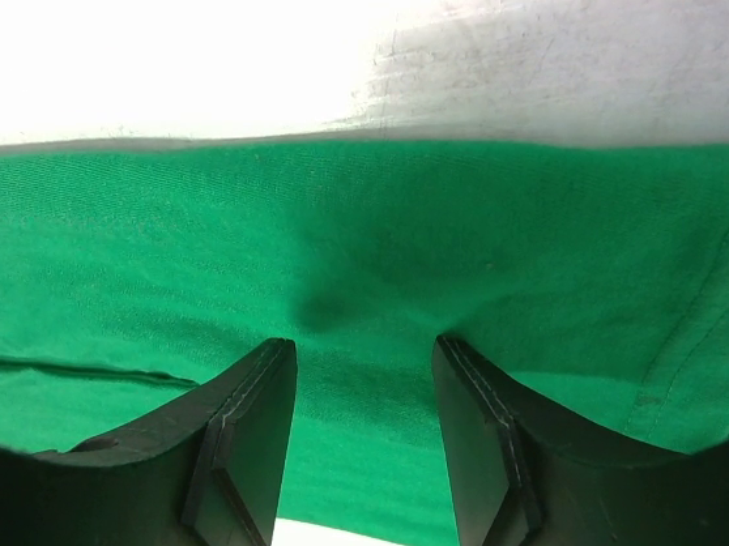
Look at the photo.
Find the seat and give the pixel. No seat in view
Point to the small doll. Not in this picture
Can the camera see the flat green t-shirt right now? Yes
